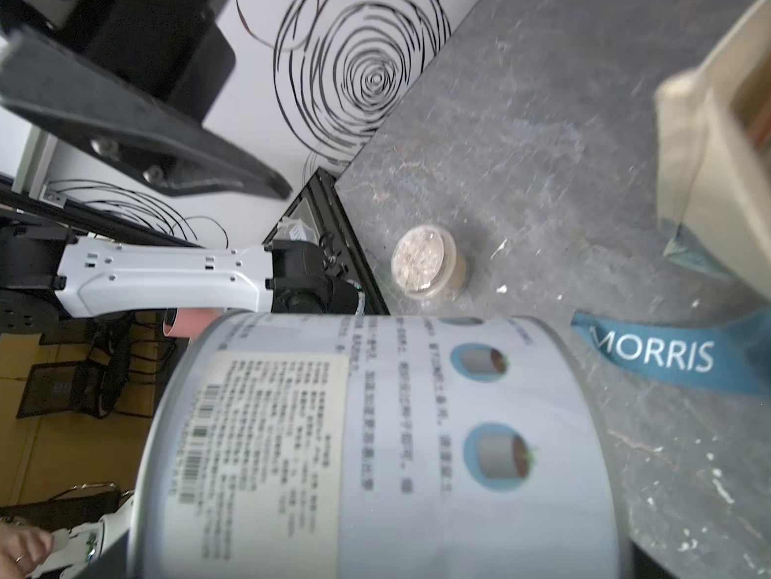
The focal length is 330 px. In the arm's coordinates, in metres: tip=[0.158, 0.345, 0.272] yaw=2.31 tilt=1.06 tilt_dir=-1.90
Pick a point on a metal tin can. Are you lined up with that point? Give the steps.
Metal tin can: at (369, 447)
Where the gripper would land if lowered vertically: (373, 470)
Gap right in the image: about 0.027 m
Gap up in the image: about 0.006 m
Image right, in the arm's axes = (cos(yaw), sin(yaw)) = (cos(2.31), sin(2.31)) = (-0.674, 0.739)
Image up, in the arm's axes = (-sin(yaw), cos(yaw)) = (-0.739, -0.674)
Move = gap right * image right + gap up * image up = 0.027 * (-0.674, 0.739) + 0.006 * (-0.739, -0.674) = (-0.023, 0.016) m
Goal = tip + move = (0.158, 0.345) + (-0.023, 0.016) = (0.135, 0.361) m
Length of the move = sqrt((-0.023)^2 + 0.016^2) = 0.028 m
Lined up (within 0.02 m)? 0.028 >= 0.02, so no
